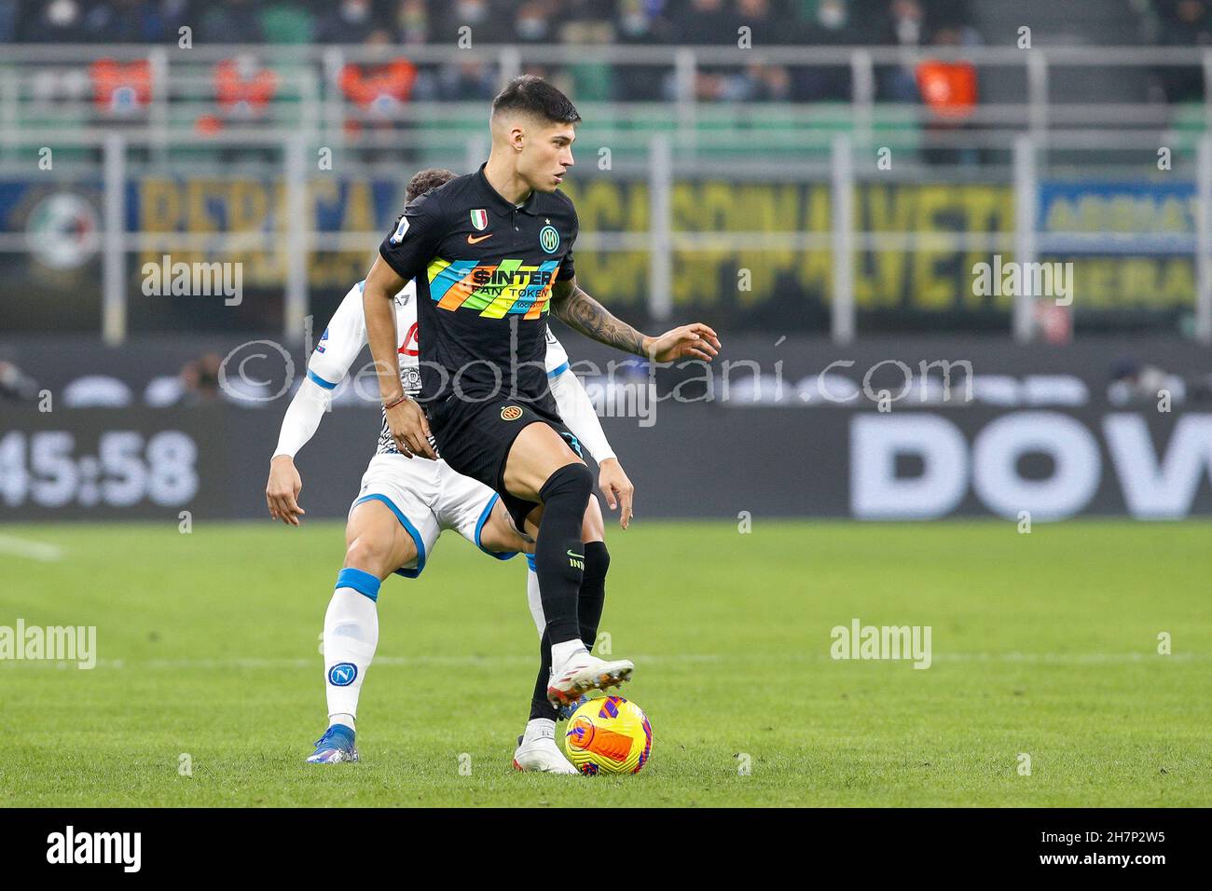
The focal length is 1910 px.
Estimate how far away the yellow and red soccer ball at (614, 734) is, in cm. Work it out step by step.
Edges: (565, 734), (653, 735)
True span ≈ 28.2 cm
Apparent span = √((653 - 565)² + (735 - 734)²) = 88 px
Distance = focal length · true span / apparent span = 1910 · 28.2 / 88 = 612.1 cm
